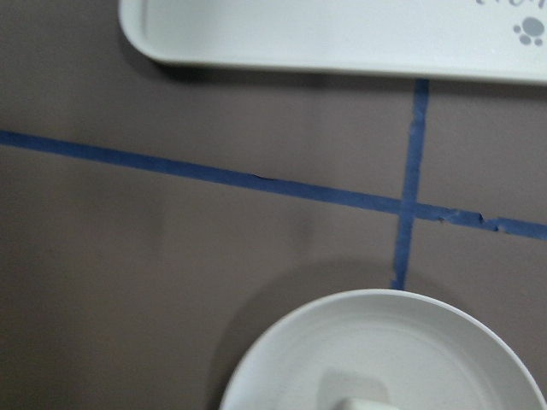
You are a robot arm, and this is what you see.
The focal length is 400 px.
1. is point 511,173 closer than 4 in to the camera
Yes or no?
No.
2. is point 472,84 closer than 8.1 in to the camera
Yes or no?
No.
3. is point 426,301 closer than 6 in to the camera
Yes or no?
No.
4. is point 477,260 closer than 17 in to the camera
Yes or no?
Yes.
5. is point 465,192 closer than 4 in to the camera
Yes or no?
No.
6. is point 121,268 closer than 16 in to the camera
Yes or no?
Yes.
7. How far does point 338,315 lie from the point of view of this shot (inches)? Just the number.
9.6
